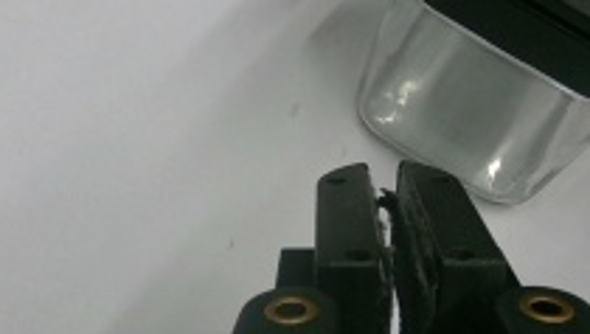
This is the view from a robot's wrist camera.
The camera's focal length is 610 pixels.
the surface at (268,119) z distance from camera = 21 cm.
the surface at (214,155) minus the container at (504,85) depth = 3 cm.
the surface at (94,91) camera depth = 21 cm.
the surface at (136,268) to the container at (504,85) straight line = 12 cm.
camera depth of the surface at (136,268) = 18 cm.
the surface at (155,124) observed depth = 20 cm.
